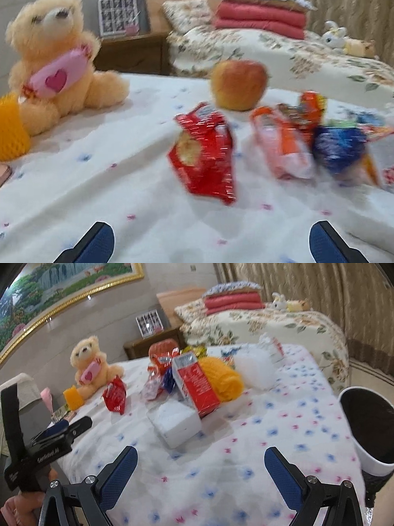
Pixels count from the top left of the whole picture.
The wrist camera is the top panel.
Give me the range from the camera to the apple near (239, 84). Depth: 34.1 cm.
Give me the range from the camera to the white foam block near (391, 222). Depth: 14.9 cm.
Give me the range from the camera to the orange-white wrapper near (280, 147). Depth: 23.5 cm.
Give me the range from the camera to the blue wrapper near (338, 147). Depth: 22.0 cm.
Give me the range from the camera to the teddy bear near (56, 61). Depth: 26.8 cm.
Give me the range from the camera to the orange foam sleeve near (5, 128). Depth: 21.3 cm.
